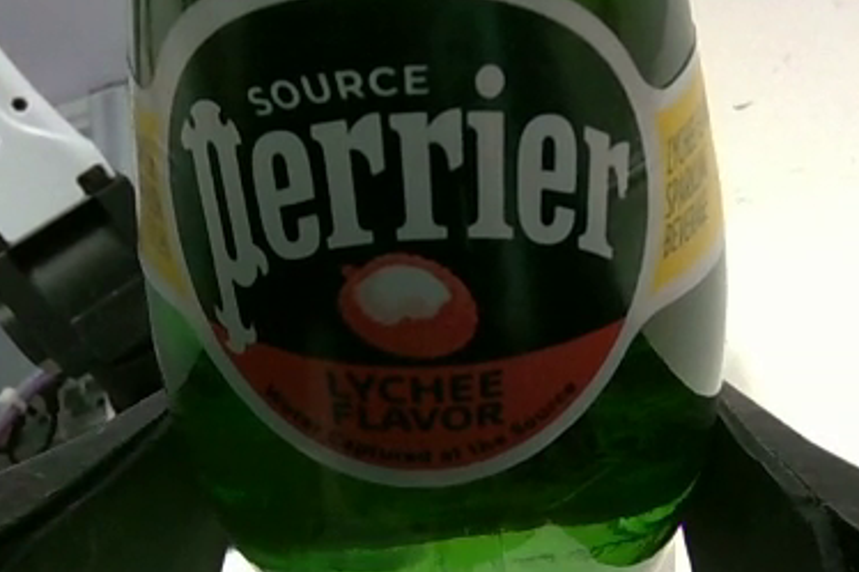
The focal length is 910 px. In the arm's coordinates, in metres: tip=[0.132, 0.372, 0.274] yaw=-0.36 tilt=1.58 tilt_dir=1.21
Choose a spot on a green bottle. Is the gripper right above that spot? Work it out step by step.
Green bottle: pixel (432, 233)
Where the gripper would land: (457, 384)
Offset right in the image ≈ 0.010 m, ignoring height (the point only appears left of the landing spot because of the viewpoint)
Offset up in the image ≈ -0.025 m, ignoring height (the point only appears above the landing spot because of the viewpoint)
Image right, in the arm's axes = (cos(yaw), sin(yaw)) = (cos(-0.36), sin(-0.36)) = (0.936, -0.352)
Image up, in the arm's axes = (-sin(yaw), cos(yaw)) = (0.352, 0.936)
Move = offset right · image right + offset up · image up = 0.010 · (0.936, -0.352) + (-0.025) · (0.352, 0.936) = (0.001, -0.027) m
New position = tip + move = (0.132, 0.372) + (0.001, -0.027) = (0.133, 0.345) m
Length of the move = √(0.001² + (-0.027)²) = 0.027 m
Lined up (within 0.02 m)? 0.027 ≥ 0.02, so no
